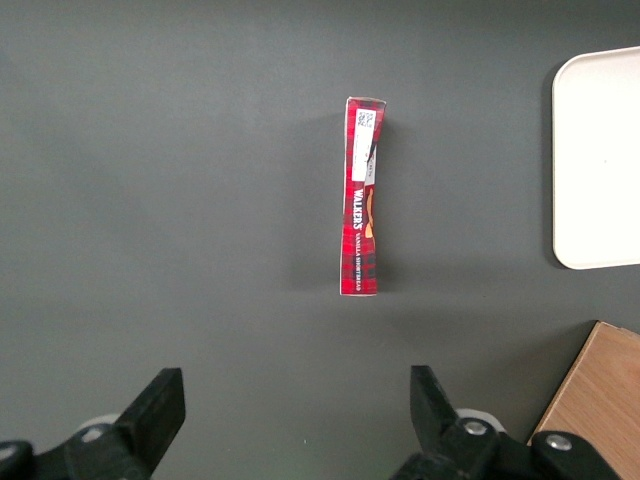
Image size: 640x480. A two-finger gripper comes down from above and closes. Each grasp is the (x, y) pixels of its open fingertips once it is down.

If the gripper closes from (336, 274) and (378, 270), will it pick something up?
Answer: No

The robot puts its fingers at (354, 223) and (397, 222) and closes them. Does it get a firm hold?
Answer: No

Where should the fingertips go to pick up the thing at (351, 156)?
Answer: [[335, 199], [376, 200]]

